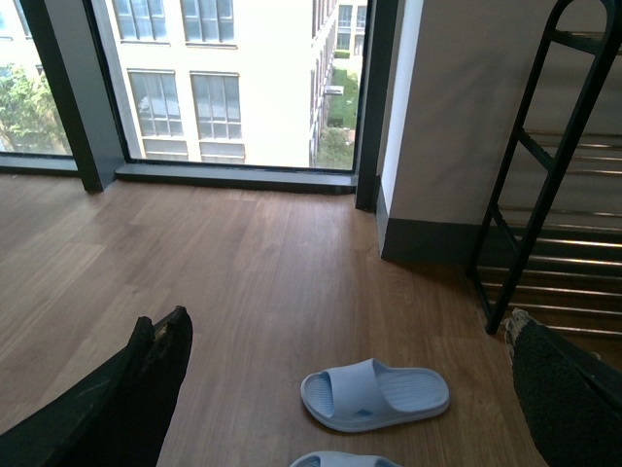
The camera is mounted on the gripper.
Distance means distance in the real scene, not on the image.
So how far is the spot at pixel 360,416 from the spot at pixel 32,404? roughly 51 centimetres
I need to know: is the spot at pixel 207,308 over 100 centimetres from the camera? nope
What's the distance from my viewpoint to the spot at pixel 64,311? roughly 76 centimetres
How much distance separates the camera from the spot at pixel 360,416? roughly 56 centimetres
